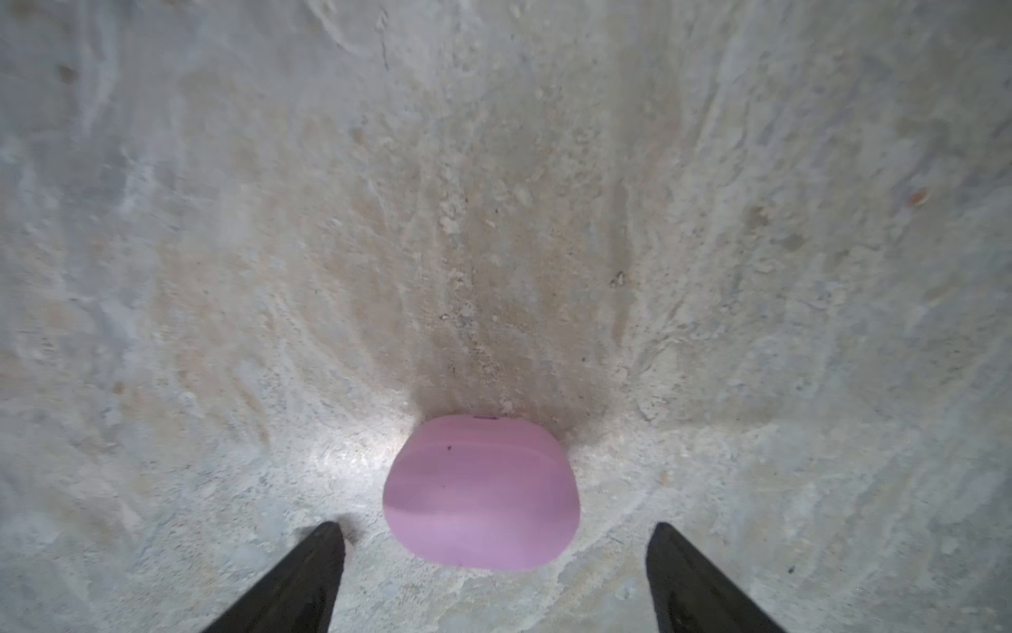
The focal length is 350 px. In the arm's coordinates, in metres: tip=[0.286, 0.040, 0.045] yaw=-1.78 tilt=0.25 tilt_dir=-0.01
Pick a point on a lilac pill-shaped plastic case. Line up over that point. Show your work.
Lilac pill-shaped plastic case: at (480, 494)
Spot straight below the gripper: (493, 514)
Offset right in the image: about -0.004 m
Offset up in the image: about 0.006 m
Image right, in the arm's axes = (cos(yaw), sin(yaw)) = (cos(-1.78), sin(-1.78)) = (-0.208, -0.978)
Image up, in the arm's axes = (-sin(yaw), cos(yaw)) = (0.978, -0.208)
Move = offset right * image right + offset up * image up = -0.004 * (-0.208, -0.978) + 0.006 * (0.978, -0.208) = (0.007, 0.003) m
New position = tip + move = (0.286, 0.040) + (0.007, 0.003) = (0.293, 0.043) m
Distance to move = sqrt(0.007^2 + 0.003^2) = 0.008 m
Lined up already (within 0.02 m)? 0.008 < 0.02, so yes
